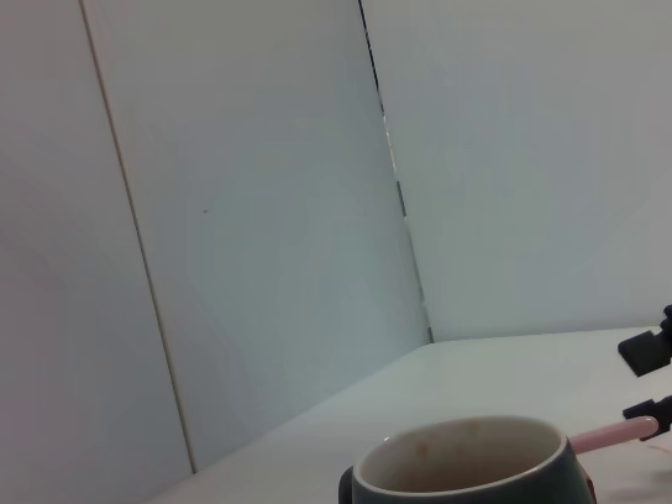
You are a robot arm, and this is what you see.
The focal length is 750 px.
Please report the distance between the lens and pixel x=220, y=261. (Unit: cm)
About 69.8 centimetres.
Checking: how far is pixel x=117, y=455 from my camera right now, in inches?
About 23.0 inches.
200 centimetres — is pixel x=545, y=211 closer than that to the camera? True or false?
True.
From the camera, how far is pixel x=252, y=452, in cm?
About 66.0 centimetres.
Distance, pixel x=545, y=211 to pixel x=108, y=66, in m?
About 0.483 metres.
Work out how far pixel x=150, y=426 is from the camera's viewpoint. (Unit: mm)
About 612 millimetres.
